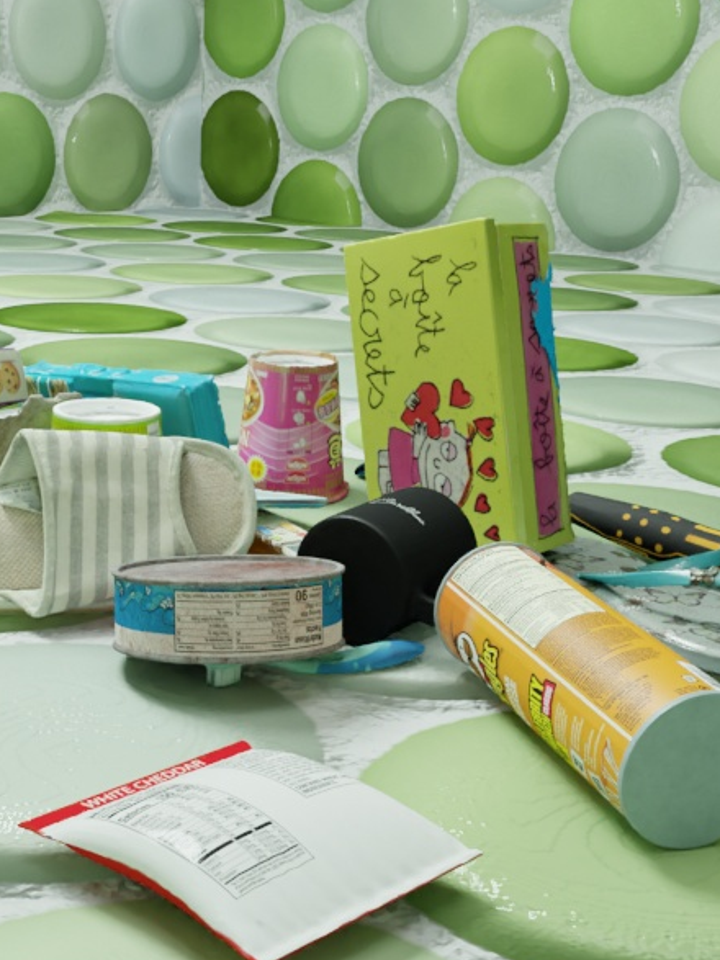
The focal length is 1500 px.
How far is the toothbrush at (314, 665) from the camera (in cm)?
83.8
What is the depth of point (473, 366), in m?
0.963
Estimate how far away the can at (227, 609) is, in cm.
83.6
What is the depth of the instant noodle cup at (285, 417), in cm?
118.6
